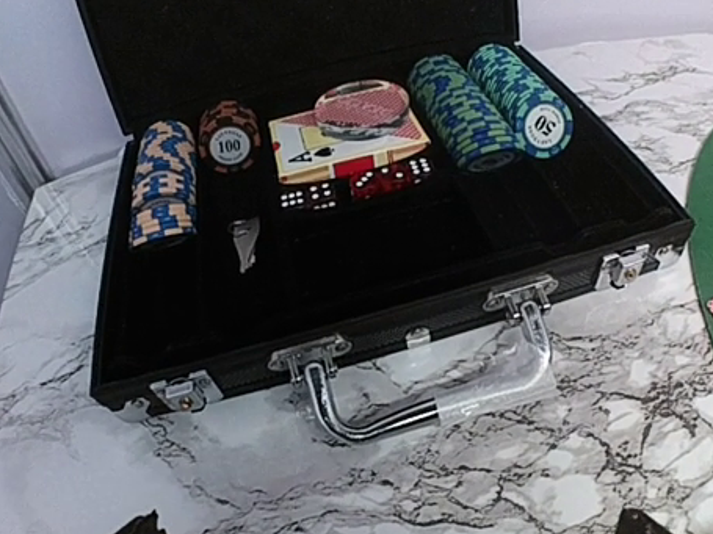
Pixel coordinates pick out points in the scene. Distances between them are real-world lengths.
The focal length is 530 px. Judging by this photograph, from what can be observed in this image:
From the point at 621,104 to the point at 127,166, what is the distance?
353mm

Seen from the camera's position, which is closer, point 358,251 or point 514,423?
point 514,423

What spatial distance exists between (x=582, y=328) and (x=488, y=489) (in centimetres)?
9.1

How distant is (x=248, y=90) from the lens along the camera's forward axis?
34.5 centimetres

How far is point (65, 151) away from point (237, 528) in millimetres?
365

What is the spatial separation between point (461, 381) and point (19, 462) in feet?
0.758

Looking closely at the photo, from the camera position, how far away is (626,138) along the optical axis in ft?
1.056

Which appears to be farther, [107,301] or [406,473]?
[107,301]

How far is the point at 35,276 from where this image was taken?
0.321 m

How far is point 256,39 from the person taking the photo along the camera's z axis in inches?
12.93

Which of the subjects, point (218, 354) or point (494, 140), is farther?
point (494, 140)

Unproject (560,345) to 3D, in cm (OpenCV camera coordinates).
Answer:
(9.4, 3.6, 23.0)

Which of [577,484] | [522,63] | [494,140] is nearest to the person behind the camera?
[577,484]

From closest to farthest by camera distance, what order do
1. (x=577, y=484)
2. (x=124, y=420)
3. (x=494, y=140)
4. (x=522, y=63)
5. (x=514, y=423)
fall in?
(x=577, y=484)
(x=514, y=423)
(x=124, y=420)
(x=494, y=140)
(x=522, y=63)

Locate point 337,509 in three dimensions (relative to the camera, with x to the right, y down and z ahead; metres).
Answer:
(-0.008, 0.097, 0.197)

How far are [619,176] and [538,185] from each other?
0.050 m

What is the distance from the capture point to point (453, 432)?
0.695ft

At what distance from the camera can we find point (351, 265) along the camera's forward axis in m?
0.261

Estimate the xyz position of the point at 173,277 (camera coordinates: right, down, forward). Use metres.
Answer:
(-0.096, 0.005, 0.267)

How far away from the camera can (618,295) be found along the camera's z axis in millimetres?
242

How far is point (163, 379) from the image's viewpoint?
0.212m

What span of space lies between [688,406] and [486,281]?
0.110 m

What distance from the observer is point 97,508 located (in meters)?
0.209
